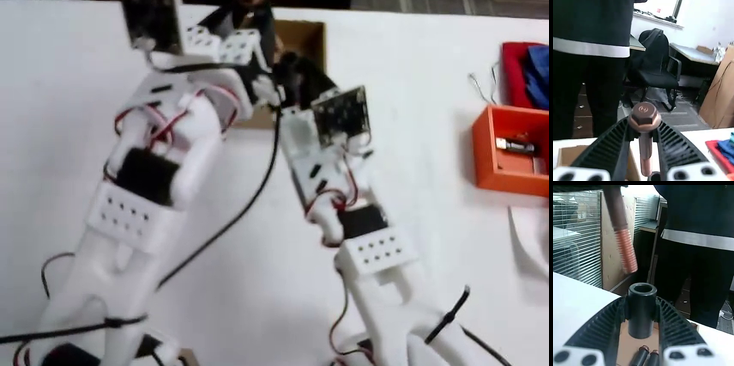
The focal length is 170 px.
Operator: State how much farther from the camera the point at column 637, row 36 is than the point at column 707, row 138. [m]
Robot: Relative to the camera, the point at column 637, row 36 is deeper than the point at column 707, row 138 by 1.26m.
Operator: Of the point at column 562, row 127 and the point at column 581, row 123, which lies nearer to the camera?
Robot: From the camera's viewpoint, the closer of the point at column 562, row 127 and the point at column 581, row 123 is the point at column 562, row 127.
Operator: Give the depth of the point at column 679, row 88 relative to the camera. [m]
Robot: Along the camera's viewing axis, the point at column 679, row 88 is 2.46m out.
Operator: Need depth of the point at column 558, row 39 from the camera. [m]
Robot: Measured from the camera, the point at column 558, row 39 is 0.64m away.
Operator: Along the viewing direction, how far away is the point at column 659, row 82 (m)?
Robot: Along the camera's viewing axis, the point at column 659, row 82 is 1.65m out.
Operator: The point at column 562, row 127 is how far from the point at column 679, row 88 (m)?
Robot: The segment joining the point at column 679, row 88 and the point at column 562, row 127 has a length of 1.81m.
